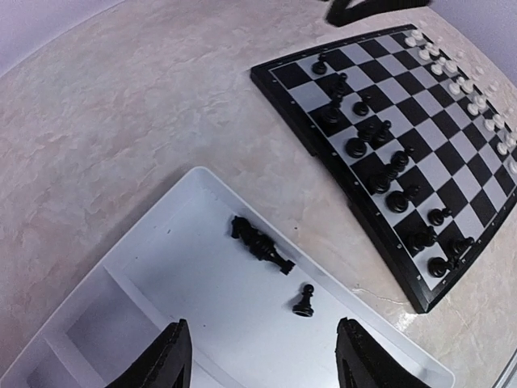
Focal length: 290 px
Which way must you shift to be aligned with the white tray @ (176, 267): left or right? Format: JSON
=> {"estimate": "left"}
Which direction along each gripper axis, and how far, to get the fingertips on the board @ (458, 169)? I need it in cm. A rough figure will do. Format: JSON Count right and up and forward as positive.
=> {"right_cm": 20, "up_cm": 0, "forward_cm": 17}
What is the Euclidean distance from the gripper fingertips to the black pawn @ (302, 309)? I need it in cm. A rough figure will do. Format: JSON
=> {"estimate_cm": 11}
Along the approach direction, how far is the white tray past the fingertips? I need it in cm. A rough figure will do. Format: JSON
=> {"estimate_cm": 10}
